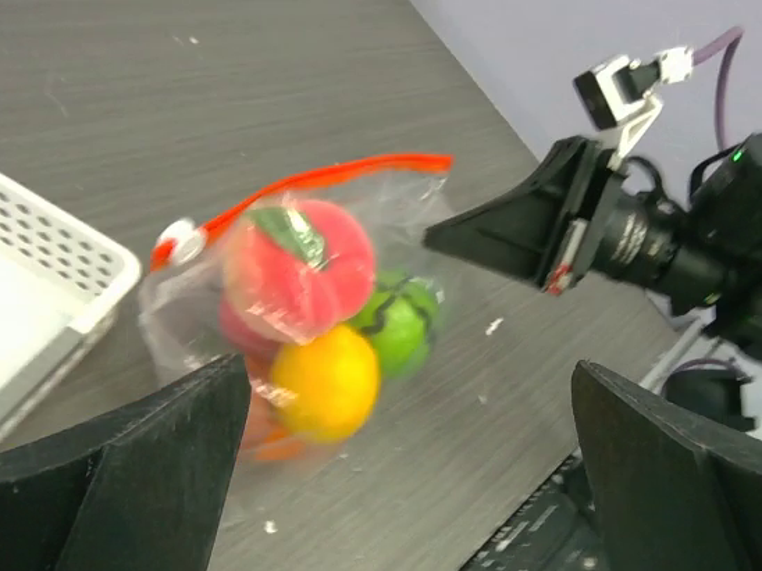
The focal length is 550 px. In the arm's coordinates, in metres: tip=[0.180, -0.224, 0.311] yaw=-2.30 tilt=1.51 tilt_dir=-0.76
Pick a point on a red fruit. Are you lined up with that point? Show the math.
Red fruit: pixel (301, 266)
Spot straight below the gripper: (218, 558)
Error right in the picture ≈ -0.015 m (measured parallel to the ground, though from here the point appears right of the landing spot)
Error up in the picture ≈ 0.104 m
Picture right, in the arm's axes = (cos(yaw), sin(yaw)) = (cos(-2.30), sin(-2.30)) = (-0.666, -0.746)
Picture up, in the arm's axes = (-sin(yaw), cos(yaw)) = (0.746, -0.666)
Move = error right × picture right + error up × picture up = -0.015 × (-0.666, -0.746) + 0.104 × (0.746, -0.666) = (0.088, -0.058) m
Target = tip + move = (0.180, -0.224) + (0.088, -0.058) = (0.268, -0.282) m
Length of the move = √(0.088² + (-0.058)²) = 0.105 m
Lined up (within 0.02 m)? 0.105 ≥ 0.02, so no
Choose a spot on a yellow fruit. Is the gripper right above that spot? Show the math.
Yellow fruit: pixel (326, 379)
Spot straight below the gripper: (218, 558)
Error right in the picture ≈ 0.020 m
Error up in the picture ≈ 0.075 m
Picture right, in the arm's axes = (cos(yaw), sin(yaw)) = (cos(-2.30), sin(-2.30)) = (-0.666, -0.746)
Picture up, in the arm's axes = (-sin(yaw), cos(yaw)) = (0.746, -0.666)
Move = error right × picture right + error up × picture up = 0.020 × (-0.666, -0.746) + 0.075 × (0.746, -0.666) = (0.043, -0.065) m
Target = tip + move = (0.180, -0.224) + (0.043, -0.065) = (0.223, -0.289) m
Length of the move = √(0.043² + (-0.065)²) = 0.078 m
Lined up (within 0.02 m)? 0.078 ≥ 0.02, so no
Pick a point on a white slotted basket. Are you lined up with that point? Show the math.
White slotted basket: pixel (53, 277)
Spot straight below the gripper: (218, 558)
Error right in the picture ≈ -0.160 m
Error up in the picture ≈ 0.173 m
Picture right, in the arm's axes = (cos(yaw), sin(yaw)) = (cos(-2.30), sin(-2.30)) = (-0.666, -0.746)
Picture up, in the arm's axes = (-sin(yaw), cos(yaw)) = (0.746, -0.666)
Move = error right × picture right + error up × picture up = -0.160 × (-0.666, -0.746) + 0.173 × (0.746, -0.666) = (0.236, 0.004) m
Target = tip + move = (0.180, -0.224) + (0.236, 0.004) = (0.416, -0.220) m
Length of the move = √(0.236² + 0.004²) = 0.236 m
Lined up (within 0.02 m)? 0.236 ≥ 0.02, so no
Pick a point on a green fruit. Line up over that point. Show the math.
Green fruit: pixel (396, 318)
Spot straight below the gripper: (218, 558)
Error right in the picture ≈ 0.061 m
Error up in the picture ≈ 0.127 m
Picture right, in the arm's axes = (cos(yaw), sin(yaw)) = (cos(-2.30), sin(-2.30)) = (-0.666, -0.746)
Picture up, in the arm's axes = (-sin(yaw), cos(yaw)) = (0.746, -0.666)
Move = error right × picture right + error up × picture up = 0.061 × (-0.666, -0.746) + 0.127 × (0.746, -0.666) = (0.054, -0.130) m
Target = tip + move = (0.180, -0.224) + (0.054, -0.130) = (0.234, -0.354) m
Length of the move = √(0.054² + (-0.130)²) = 0.141 m
Lined up to begin with (within 0.02 m)? 0.141 ≥ 0.02, so no
